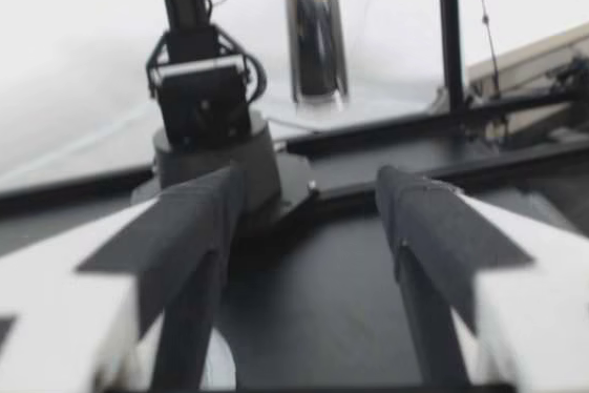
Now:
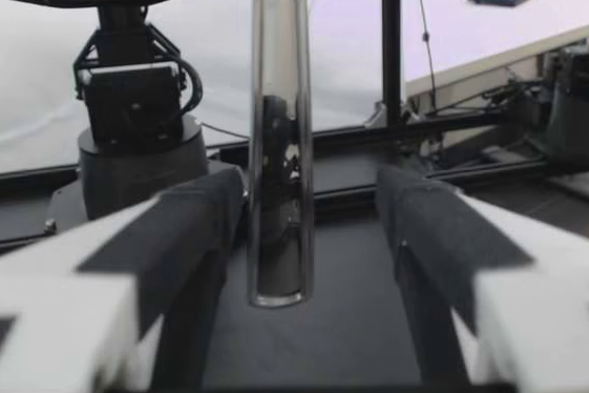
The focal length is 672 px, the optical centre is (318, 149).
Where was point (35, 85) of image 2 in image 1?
[108, 91]
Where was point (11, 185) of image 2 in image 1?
[92, 186]
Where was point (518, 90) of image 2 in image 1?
[583, 68]
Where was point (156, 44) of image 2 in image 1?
[222, 40]
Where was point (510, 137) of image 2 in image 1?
[580, 117]
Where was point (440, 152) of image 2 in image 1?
[506, 135]
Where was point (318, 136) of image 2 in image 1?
[381, 124]
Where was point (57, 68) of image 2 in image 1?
[128, 73]
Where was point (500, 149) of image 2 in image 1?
[569, 131]
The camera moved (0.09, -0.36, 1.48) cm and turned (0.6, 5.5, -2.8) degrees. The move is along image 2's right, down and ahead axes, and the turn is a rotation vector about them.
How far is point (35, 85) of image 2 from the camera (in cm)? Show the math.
Match in image 1: (108, 91)
Lens distortion: small
Without the rotation = (108, 91) rotated by (-0.6, -5.5, 2.8) degrees = (38, 84)
Parallax in x = 38 - 35 = 3 px, too small to triangulate
Estimated depth: about 96.1 cm
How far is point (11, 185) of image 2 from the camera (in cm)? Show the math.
Match in image 1: (92, 186)
Lens distortion: small
Without the rotation = (92, 186) rotated by (-0.6, -5.5, 2.8) degrees = (16, 181)
Parallax in x = 16 - 11 = 5 px, too small to triangulate
Estimated depth: about 78.6 cm
